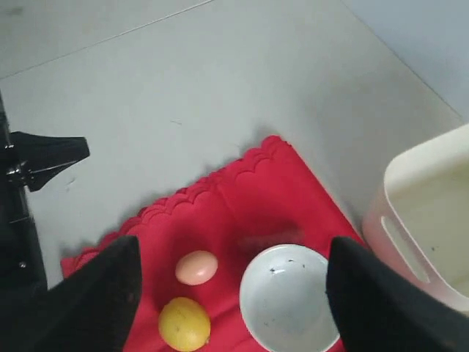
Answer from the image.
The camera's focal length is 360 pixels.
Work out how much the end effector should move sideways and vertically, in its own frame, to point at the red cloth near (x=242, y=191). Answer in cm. right: 1.8 centimetres, down: 16.6 centimetres
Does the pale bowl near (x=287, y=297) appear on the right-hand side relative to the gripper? yes
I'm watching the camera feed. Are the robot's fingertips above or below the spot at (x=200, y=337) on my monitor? above
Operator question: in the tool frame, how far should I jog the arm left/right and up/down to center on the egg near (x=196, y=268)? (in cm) left: 4.5 centimetres, down: 22.3 centimetres
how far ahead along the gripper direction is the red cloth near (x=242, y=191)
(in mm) around 407 millimetres
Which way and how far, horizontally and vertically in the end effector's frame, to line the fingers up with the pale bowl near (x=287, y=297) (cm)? right: 7.4 centimetres, down: 26.3 centimetres
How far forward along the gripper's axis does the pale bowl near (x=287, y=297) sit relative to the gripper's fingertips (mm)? around 286 millimetres
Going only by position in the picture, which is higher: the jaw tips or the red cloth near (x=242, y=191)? the red cloth near (x=242, y=191)
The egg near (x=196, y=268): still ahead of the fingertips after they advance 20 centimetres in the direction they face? yes
